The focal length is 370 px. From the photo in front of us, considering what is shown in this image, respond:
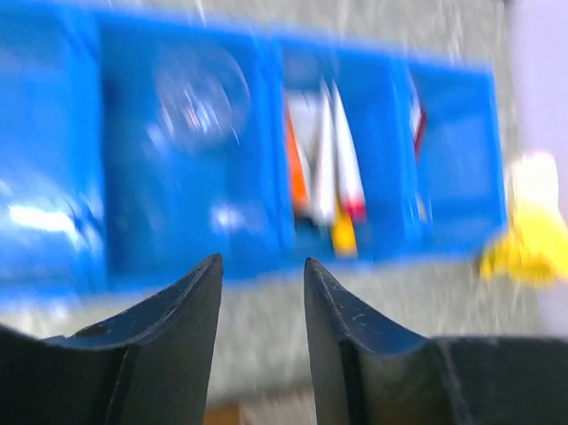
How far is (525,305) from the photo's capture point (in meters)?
0.629

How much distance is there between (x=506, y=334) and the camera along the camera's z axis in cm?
60.3

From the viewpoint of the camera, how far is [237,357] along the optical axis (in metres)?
0.419

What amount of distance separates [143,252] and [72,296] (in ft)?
0.294

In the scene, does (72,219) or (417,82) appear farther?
(417,82)

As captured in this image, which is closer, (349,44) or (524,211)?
(349,44)

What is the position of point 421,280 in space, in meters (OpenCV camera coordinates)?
(0.198, 0.098, 0.538)

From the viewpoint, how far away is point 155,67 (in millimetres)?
368

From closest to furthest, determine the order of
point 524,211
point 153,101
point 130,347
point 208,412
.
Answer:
point 130,347 → point 208,412 → point 153,101 → point 524,211

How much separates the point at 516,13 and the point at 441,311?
57.2cm

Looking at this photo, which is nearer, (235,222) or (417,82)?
(235,222)

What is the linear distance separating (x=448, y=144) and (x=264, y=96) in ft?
1.020

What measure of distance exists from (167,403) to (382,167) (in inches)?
15.14

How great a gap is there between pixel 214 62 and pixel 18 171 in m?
0.213

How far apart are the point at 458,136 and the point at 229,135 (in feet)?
1.030

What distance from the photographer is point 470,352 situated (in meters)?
0.034

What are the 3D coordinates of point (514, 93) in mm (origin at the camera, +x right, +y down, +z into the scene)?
(408, -211, 664)

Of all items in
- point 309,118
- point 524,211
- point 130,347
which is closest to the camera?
point 130,347

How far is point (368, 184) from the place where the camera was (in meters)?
0.447

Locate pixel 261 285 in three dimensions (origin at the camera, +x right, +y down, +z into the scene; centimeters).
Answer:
(-2.7, 8.6, 43.8)

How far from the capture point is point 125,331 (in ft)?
0.244

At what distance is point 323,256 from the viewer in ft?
1.487

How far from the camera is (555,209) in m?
0.551
